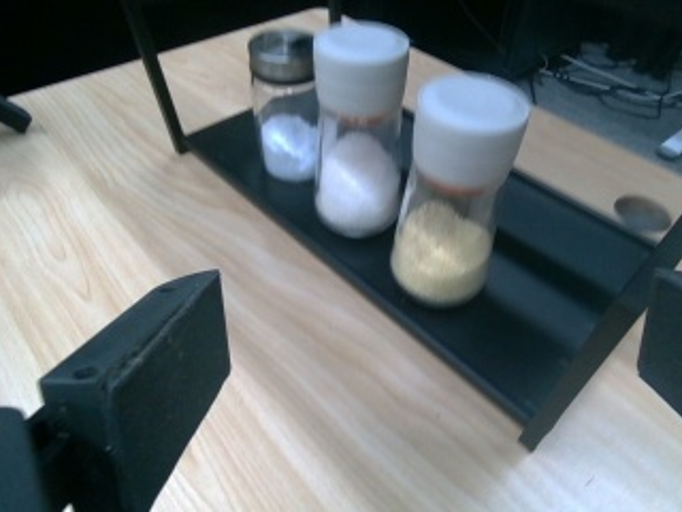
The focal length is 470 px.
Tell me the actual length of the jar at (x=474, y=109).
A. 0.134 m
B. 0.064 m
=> A
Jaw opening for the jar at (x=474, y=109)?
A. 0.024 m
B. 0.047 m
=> B
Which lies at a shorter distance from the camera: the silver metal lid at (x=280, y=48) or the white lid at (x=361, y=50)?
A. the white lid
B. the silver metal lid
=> A
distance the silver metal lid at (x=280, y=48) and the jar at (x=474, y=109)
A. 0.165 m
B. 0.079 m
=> A
